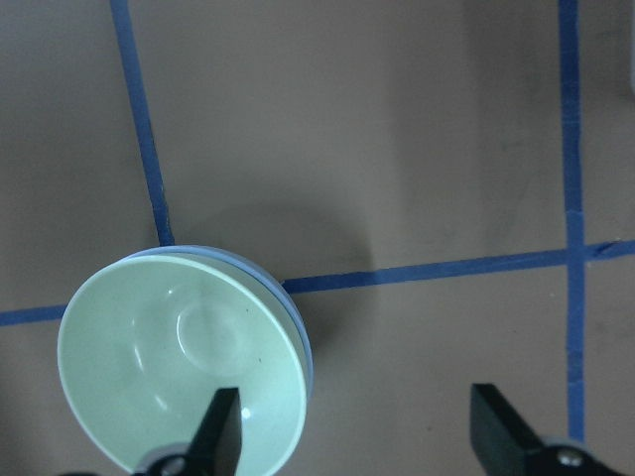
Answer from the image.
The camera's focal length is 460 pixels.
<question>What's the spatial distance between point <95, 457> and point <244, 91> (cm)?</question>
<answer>approximately 28.1cm</answer>
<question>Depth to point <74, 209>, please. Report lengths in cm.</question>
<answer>approximately 29.2cm</answer>
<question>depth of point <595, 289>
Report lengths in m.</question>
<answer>approximately 0.273m</answer>
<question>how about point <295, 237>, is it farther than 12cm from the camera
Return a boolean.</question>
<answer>true</answer>
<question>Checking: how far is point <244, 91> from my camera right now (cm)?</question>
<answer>approximately 26.6cm</answer>
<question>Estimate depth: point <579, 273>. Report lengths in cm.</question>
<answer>approximately 27.2cm</answer>
